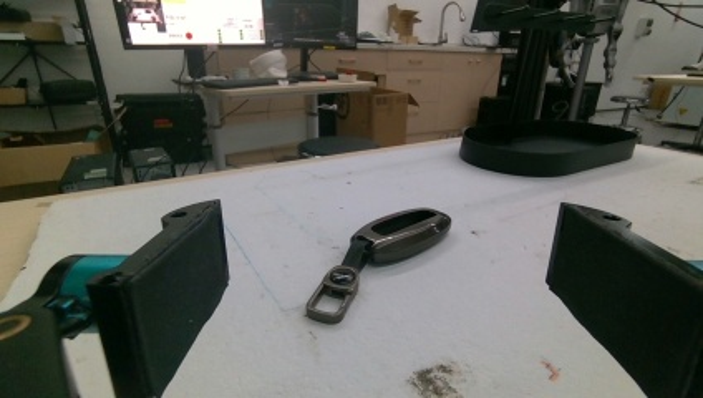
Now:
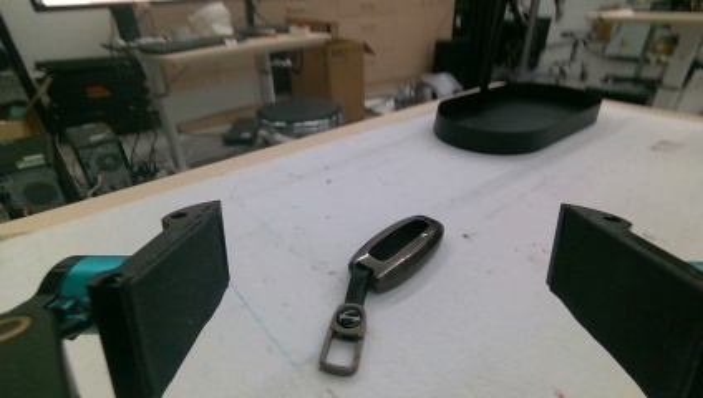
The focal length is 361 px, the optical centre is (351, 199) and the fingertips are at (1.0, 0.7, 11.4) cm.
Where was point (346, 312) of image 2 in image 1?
[340, 271]
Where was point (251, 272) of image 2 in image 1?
[259, 240]
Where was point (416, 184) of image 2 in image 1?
[433, 191]
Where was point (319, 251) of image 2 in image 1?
[327, 231]
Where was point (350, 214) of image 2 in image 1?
[363, 207]
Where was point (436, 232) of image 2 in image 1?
[441, 222]
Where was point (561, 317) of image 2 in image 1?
[560, 303]
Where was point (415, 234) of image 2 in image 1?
[418, 220]
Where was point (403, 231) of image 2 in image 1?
[408, 217]
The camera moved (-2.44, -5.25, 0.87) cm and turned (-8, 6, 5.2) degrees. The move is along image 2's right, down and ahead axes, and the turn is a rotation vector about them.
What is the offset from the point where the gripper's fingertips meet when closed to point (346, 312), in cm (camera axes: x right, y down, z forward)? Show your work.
Same point in image 1: (340, 271)
Lens distortion: small
Without the rotation = (340, 271) rotated by (8, -6, -5.2) degrees = (307, 222)
Disparity in y = 222 − 312 = -90 px
Pixels from centre = 222 − 199 = 23 px
Depth = (focal length × move down − pixels from centre × move ahead) / disparity = (361 × (-5.25) − 23 × 0.87) / (-90) = (-1895.25 − 20.01) / (-90) = -1915.26 / (-90) = 21.3 cm
Right of the camera = (x − centre x) × depth / focal length = (346 − 351) × 21.3 / 361 = -0.3 cm
Down from the camera = (y − centre y) × depth / focal length = (312 − 199) × 21.3 / 361 = 6.7 cm
Offset = (right, down, depth) − fingertips = (-0.3, 6.7, 21.3) − (1.0, 0.7, 11.4) = (-1.3, 6.0, 9.9) cm
Would the fingertips close on that exact spot? no
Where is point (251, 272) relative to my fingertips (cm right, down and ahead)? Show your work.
Same point in image 1: (259, 240)
Lens distortion: small
Without the rotation = (259, 240) rotated by (8, -6, -5.2) degrees = (220, 200)
Disparity in y = 200 − 272 = -72 px
Pixels from centre = 200 − 199 = 1 px
Depth = (focal length × move down − pixels from centre × move ahead) / disparity = (361 × (-5.25) − 1 × 0.87) / (-72) = (-1895.25 − 0.87) / (-72) = -1896.12 / (-72) = 26.3 cm
Right of the camera = (x − centre x) × depth / focal length = (251 − 351) × 26.3 / 361 = -7.3 cm
Down from the camera = (y − centre y) × depth / focal length = (272 − 199) × 26.3 / 361 = 5.3 cm
Offset = (right, down, depth) − fingertips = (-7.3, 5.3, 26.3) − (1.0, 0.7, 11.4) = (-8.3, 4.6, 14.9) cm
Would the fingertips close on that exact spot? no
